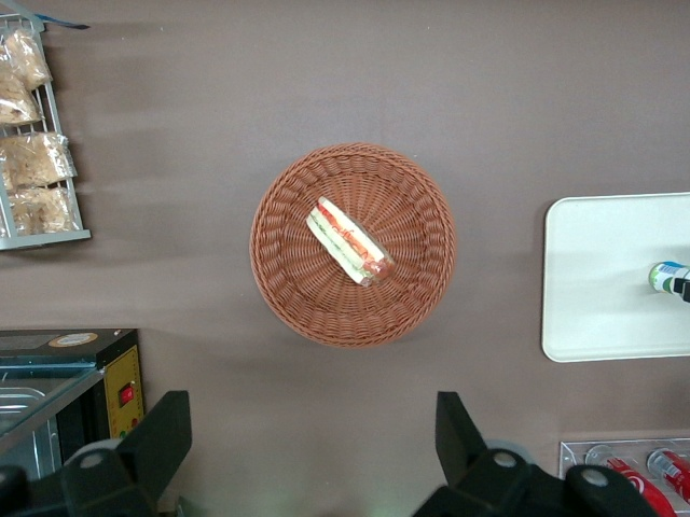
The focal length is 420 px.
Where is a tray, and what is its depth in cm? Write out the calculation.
Pixel: (603, 280)
Endpoints: (615, 196), (615, 359)
Apparent size = 359 − 196 = 163 px
Actual size ≈ 25.5 cm
Depth = focal length × actual size ÷ apparent size = 420 × 25.5 ÷ 163 = 65.7 cm
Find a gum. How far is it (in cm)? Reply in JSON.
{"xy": [666, 277], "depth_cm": 59.4}
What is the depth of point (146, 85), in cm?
58.2
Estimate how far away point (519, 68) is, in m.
0.589
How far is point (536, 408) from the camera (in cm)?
67.2
